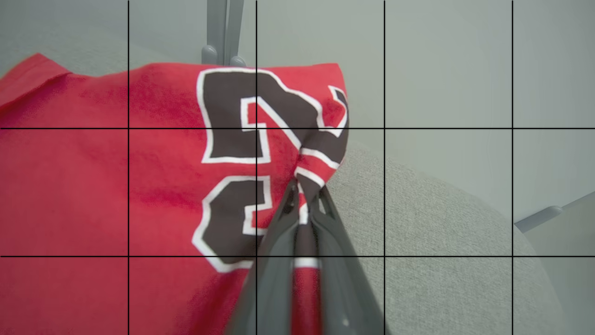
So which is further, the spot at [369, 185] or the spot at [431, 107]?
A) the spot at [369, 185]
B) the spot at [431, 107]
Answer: B) the spot at [431, 107]
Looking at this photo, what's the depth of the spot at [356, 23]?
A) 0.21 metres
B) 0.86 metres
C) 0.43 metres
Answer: C) 0.43 metres
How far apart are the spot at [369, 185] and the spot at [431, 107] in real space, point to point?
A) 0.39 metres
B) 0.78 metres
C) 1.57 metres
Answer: A) 0.39 metres
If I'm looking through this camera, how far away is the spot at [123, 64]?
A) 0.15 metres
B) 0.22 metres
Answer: B) 0.22 metres
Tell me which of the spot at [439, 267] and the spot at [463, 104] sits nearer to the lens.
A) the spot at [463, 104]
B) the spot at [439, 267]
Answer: B) the spot at [439, 267]
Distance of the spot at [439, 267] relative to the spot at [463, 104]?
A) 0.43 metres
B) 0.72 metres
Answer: A) 0.43 metres
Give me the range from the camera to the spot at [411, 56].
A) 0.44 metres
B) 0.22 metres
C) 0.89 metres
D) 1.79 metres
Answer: A) 0.44 metres
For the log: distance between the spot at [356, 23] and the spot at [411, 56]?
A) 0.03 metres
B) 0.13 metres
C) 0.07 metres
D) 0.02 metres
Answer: B) 0.13 metres
